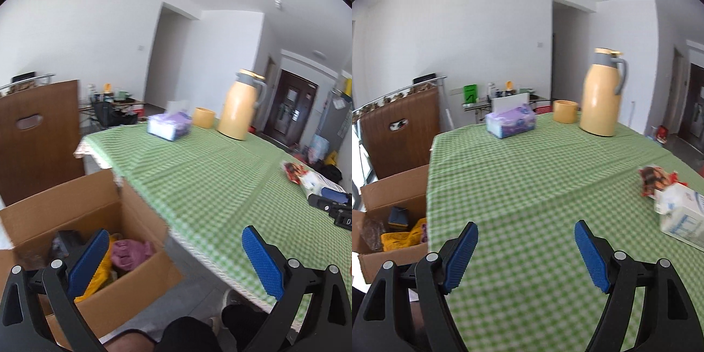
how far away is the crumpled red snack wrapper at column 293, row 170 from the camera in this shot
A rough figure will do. approximately 46 centimetres
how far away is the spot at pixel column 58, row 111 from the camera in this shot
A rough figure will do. approximately 42 centimetres
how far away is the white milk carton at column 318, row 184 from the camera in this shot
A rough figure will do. approximately 36 centimetres
